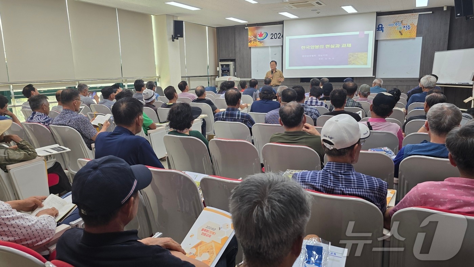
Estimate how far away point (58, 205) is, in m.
1.79
